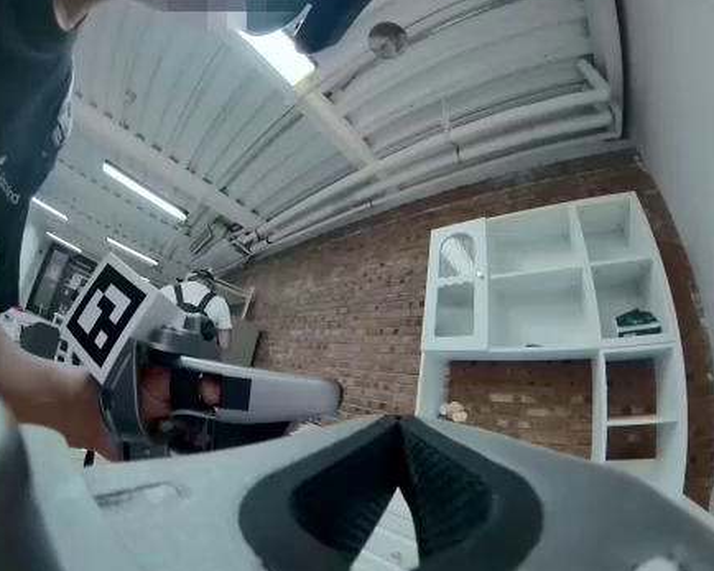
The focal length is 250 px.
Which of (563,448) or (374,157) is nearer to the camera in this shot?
(563,448)

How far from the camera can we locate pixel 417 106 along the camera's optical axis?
1.613 metres

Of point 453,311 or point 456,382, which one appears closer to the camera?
point 453,311

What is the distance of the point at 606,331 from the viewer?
0.733 metres

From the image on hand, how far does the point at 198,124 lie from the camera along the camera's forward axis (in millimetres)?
2199

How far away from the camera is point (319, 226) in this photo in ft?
8.488

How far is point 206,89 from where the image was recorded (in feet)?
5.939

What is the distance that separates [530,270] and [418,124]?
1556 mm

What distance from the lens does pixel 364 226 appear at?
2.377 m

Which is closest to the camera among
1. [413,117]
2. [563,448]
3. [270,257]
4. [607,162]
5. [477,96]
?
[563,448]

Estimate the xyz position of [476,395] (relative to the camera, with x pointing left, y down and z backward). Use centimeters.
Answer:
(-59.2, 57.1, -110.5)

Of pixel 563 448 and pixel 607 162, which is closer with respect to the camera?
pixel 563 448

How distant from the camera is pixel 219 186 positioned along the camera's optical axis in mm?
3072

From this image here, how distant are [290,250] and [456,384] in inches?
103.65

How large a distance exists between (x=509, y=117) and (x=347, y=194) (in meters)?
1.480

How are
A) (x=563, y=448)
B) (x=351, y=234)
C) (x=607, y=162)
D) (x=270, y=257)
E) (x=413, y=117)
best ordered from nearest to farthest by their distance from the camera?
(x=563, y=448) → (x=607, y=162) → (x=413, y=117) → (x=351, y=234) → (x=270, y=257)

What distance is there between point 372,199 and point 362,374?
1.467 m

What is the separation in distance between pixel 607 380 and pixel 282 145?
3043mm

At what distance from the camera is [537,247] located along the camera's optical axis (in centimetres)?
111.0

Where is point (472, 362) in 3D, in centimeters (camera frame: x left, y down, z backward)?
(-60.5, 41.7, -118.6)

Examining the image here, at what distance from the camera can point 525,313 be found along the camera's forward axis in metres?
1.030

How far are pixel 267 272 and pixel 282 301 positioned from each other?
0.805m

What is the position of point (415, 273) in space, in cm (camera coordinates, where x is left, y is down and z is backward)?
(-41.1, -8.2, -171.5)
